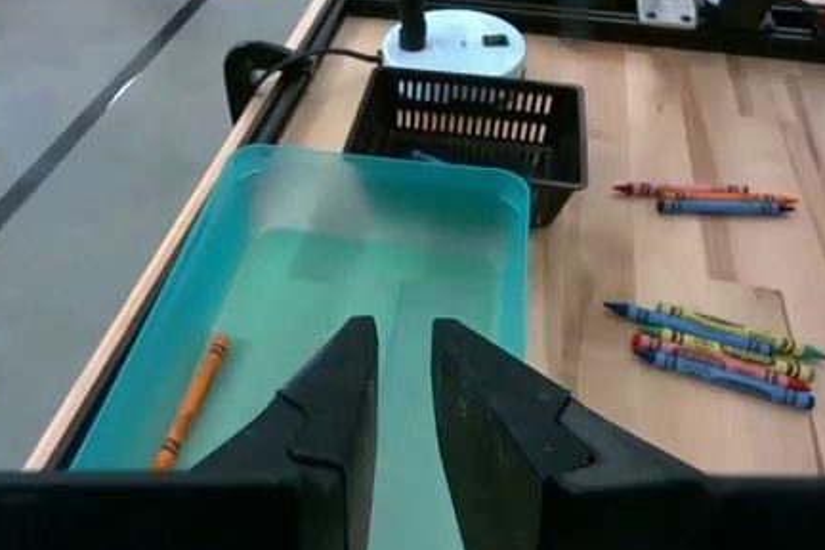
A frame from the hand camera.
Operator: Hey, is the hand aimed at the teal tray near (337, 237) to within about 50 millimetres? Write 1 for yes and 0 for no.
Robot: 0
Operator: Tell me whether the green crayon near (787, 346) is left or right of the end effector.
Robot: The green crayon near (787, 346) lies to the gripper's right.
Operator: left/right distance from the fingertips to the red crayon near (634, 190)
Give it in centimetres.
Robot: Laterally, the red crayon near (634, 190) lies away from the gripper tips by 19.3 centimetres right.
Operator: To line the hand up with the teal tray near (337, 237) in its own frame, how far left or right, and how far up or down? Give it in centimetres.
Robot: The alignment correction needed for the teal tray near (337, 237) in the end effector's frame is 2.0 centimetres left and 9.1 centimetres down.
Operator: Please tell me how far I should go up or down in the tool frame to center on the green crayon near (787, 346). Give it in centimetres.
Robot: The up/down offset of the green crayon near (787, 346) from the tool axis, in gripper coordinates, is 12.3 centimetres down.
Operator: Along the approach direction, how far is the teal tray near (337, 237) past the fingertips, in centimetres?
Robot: The remaining forward travel before the fingers are even with the teal tray near (337, 237) is 30.5 centimetres.
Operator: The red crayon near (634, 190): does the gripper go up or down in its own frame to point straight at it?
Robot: For pointing at the red crayon near (634, 190), the required vertical shift in the gripper's own frame is down.
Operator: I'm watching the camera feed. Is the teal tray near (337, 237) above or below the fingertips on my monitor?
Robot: In the picture, the teal tray near (337, 237) is above the fingertips.
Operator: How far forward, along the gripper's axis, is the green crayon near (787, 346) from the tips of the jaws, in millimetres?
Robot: The along-axis distance from the fingertips to the green crayon near (787, 346) works out to 212 millimetres.
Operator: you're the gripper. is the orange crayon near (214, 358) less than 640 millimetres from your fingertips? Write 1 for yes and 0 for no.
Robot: 1
